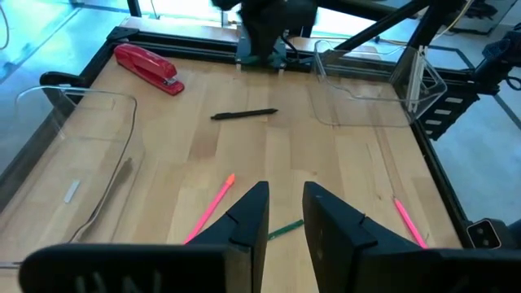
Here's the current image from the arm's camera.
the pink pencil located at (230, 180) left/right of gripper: left
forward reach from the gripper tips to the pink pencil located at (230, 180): 31 centimeters
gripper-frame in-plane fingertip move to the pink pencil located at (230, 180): left: 7 centimeters and down: 15 centimeters
